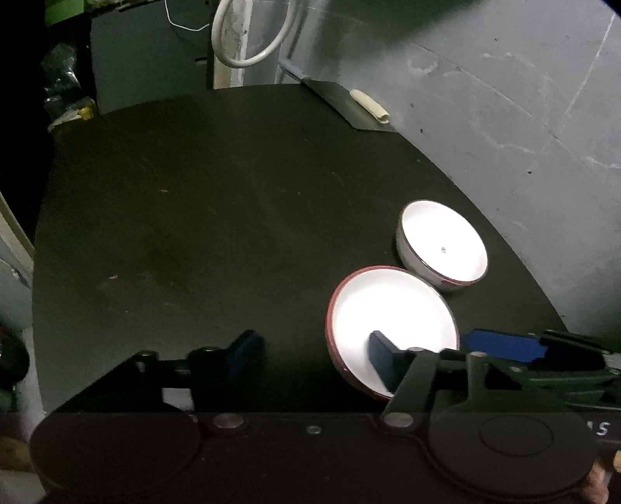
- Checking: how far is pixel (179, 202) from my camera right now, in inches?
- 9.2 in
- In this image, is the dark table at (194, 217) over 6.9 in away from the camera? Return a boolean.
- true
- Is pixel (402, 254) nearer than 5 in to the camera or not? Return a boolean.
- false
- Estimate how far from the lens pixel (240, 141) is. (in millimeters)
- 301 mm
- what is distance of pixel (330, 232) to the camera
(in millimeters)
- 247 mm
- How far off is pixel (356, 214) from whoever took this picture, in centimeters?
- 26.7 cm
